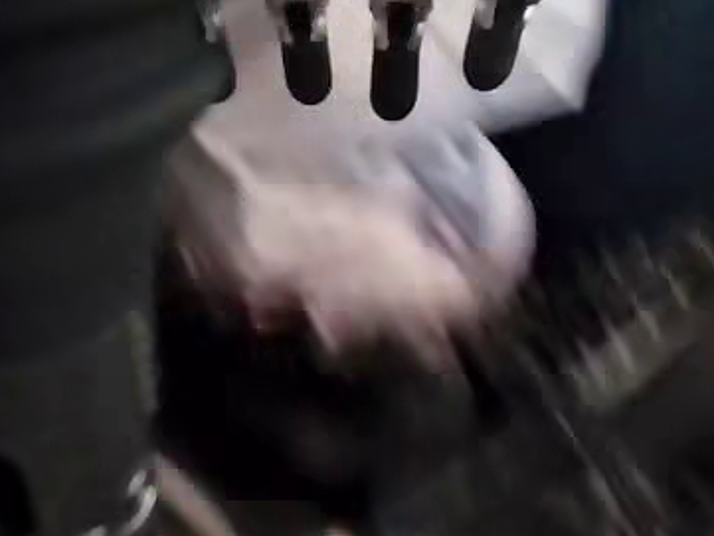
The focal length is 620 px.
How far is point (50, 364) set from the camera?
9.4 centimetres

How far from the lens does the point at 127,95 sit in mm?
71

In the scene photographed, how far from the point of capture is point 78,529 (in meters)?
0.118

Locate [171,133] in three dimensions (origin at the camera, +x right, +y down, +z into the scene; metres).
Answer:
(-0.024, -0.017, 0.079)

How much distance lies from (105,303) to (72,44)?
41 mm

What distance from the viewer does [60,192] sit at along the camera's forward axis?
0.243ft

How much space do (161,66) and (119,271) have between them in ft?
0.108

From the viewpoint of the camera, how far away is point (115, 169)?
0.076 meters

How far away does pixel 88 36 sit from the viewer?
0.209 ft

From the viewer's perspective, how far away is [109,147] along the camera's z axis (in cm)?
7.3

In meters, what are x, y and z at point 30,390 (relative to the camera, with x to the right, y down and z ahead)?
(-0.051, 0.019, 0.095)

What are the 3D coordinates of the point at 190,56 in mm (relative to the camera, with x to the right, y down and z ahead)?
(-20, -26, 75)

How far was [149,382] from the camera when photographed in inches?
4.42

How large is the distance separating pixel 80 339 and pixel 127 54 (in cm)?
4.6

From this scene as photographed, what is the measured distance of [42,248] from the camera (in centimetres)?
7.9
